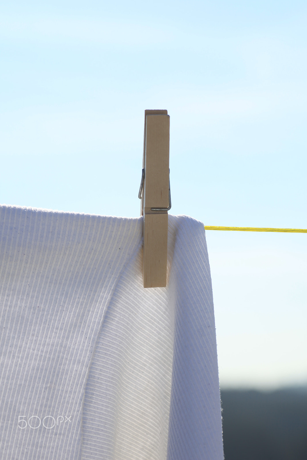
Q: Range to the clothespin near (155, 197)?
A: 18.4 centimeters
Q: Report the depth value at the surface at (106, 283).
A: 19.8 centimeters
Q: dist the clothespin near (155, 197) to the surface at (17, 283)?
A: 6.9 centimeters
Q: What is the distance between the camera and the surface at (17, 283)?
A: 19.2 centimeters
